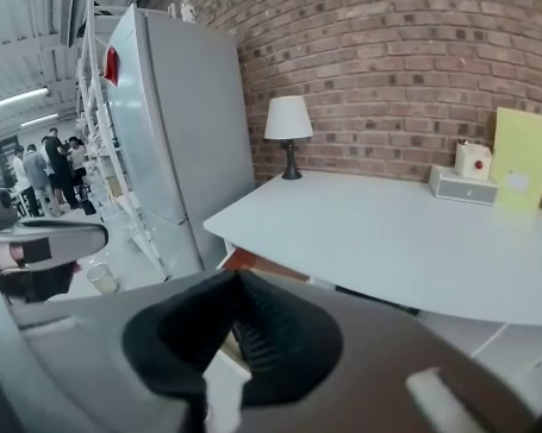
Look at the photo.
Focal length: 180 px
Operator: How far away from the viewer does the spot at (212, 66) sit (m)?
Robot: That's 0.580 metres.
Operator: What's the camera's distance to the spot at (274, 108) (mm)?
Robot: 654 millimetres.
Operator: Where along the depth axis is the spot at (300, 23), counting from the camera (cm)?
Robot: Estimated at 52.0 centimetres.
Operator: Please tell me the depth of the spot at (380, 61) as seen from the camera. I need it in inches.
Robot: Roughly 19.4 inches from the viewpoint.
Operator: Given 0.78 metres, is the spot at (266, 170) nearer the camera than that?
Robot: No.
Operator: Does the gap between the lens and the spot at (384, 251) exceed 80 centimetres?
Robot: No.
